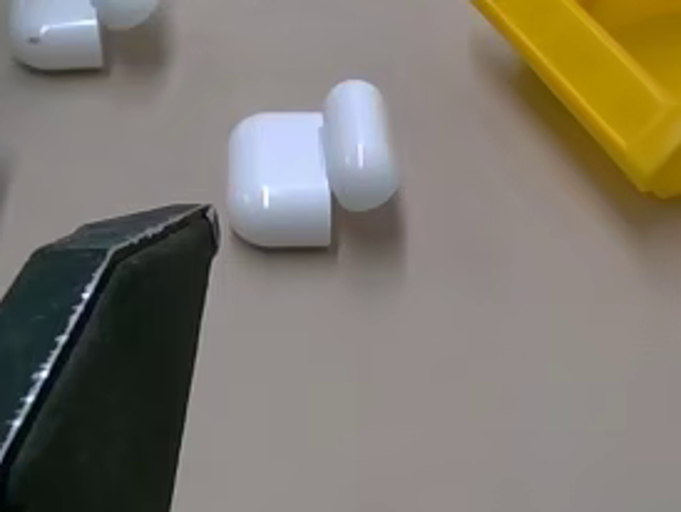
Input: In this picture, how far from the camera is the spot at x=418, y=157?
Output: 0.319 m
Input: Quick check: how far is the spot at x=421, y=229 from the spot at x=485, y=135?
Output: 0.051 m
Input: how far away is the spot at x=371, y=269 from the camera in this shot
Output: 0.286 m
